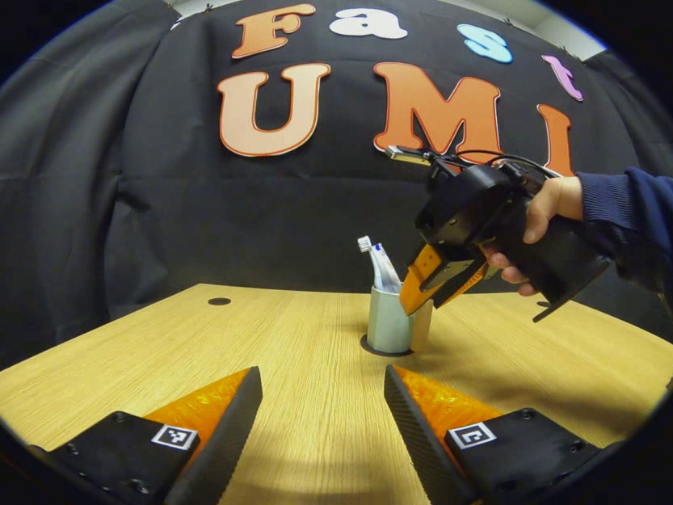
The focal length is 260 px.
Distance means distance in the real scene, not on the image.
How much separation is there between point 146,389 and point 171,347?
0.436ft

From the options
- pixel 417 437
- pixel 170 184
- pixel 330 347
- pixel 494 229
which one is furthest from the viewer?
pixel 170 184

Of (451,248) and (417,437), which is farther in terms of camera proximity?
(451,248)

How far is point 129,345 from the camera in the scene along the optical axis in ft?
0.98

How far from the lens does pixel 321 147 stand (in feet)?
2.00

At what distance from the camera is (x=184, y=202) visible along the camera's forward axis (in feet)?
2.00

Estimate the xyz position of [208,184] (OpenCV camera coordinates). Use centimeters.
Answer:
(-35.7, -21.9, 63.1)

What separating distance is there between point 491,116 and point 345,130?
45.5cm

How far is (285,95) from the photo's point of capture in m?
0.57

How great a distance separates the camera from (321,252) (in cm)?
68.4

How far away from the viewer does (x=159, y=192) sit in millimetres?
540

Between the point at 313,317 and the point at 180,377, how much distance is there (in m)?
0.30

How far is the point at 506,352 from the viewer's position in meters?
0.33

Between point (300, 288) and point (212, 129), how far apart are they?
1.929 ft

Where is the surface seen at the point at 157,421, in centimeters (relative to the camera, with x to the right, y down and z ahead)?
(-7.1, 7.8, 6.1)

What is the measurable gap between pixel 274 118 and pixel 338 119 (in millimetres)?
174

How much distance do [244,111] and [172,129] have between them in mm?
211

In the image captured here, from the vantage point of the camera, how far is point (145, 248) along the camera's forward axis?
541mm

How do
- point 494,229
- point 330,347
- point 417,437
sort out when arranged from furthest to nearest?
1. point 330,347
2. point 494,229
3. point 417,437

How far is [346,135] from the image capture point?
60.1cm

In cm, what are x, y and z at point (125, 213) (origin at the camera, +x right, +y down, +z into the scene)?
(-52.5, -11.4, 47.4)

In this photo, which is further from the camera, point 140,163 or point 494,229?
point 140,163

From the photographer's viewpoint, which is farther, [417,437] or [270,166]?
[270,166]
